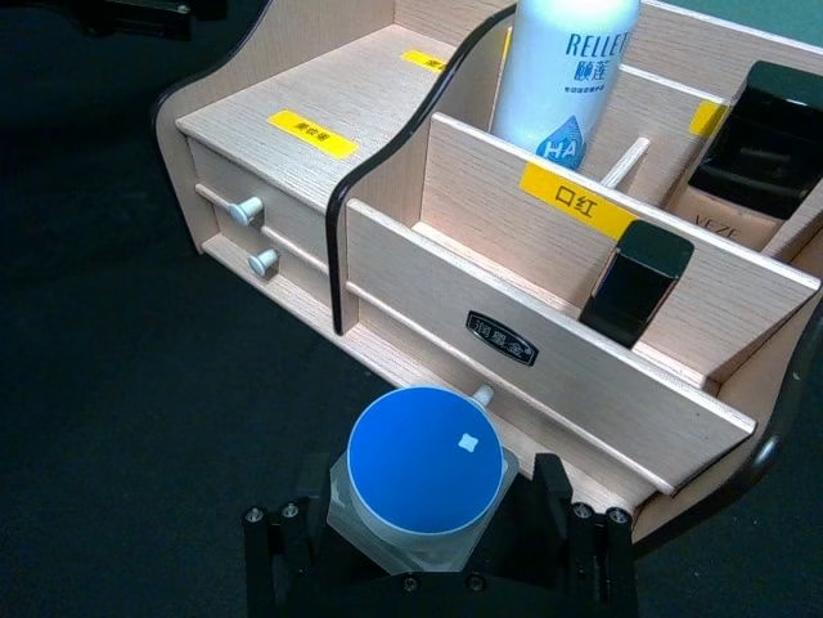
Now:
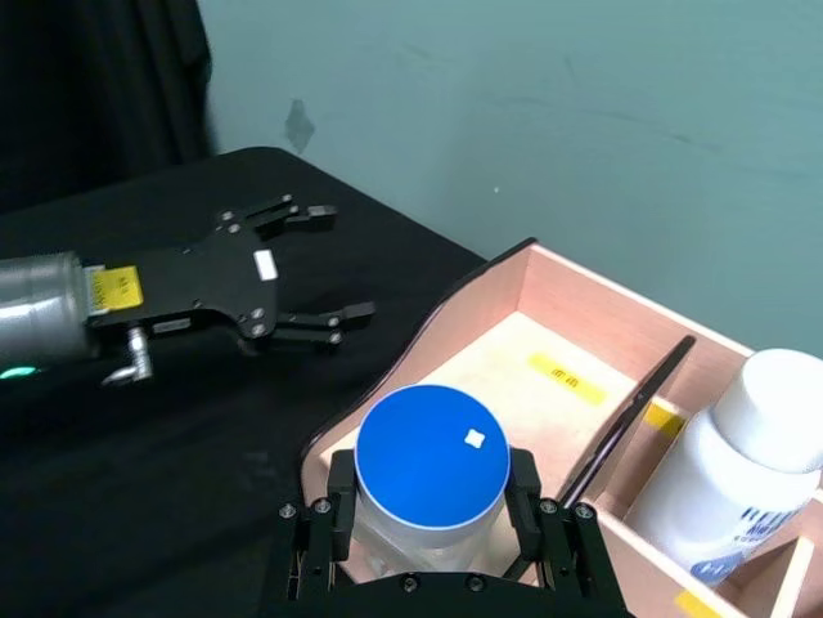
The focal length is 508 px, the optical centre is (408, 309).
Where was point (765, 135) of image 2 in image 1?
out of view
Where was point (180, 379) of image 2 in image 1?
[47, 138]
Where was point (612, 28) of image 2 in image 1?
out of view
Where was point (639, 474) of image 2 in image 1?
hidden
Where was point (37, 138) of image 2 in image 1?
out of view
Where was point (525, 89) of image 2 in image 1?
out of view
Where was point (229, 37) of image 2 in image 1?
out of view
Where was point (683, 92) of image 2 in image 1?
out of view
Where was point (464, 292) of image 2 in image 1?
out of view
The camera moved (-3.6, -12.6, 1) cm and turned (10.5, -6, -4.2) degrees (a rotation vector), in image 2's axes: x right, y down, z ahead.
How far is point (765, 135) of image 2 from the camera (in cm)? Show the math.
In image 1: out of view, so can't triangulate
Depth by eye ~ 33.2 cm
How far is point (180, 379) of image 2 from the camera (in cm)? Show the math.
In image 1: (47, 138)
Lens distortion: small
Corrected for the turn = (47, 138) rotated by (-10.5, 6, 4.2) degrees = (144, 223)
Shift in y = 223 - 379 = -156 px
Pixels from centre = 223 - 309 = -86 px
Depth = (focal length * move down - pixels from centre * move ahead) / shift = (508 * (-12.6) - (-86) * 1) / (-156) = (-6400.8 - (-86)) / (-156) = -6314.8 / (-156) = 40.5 cm
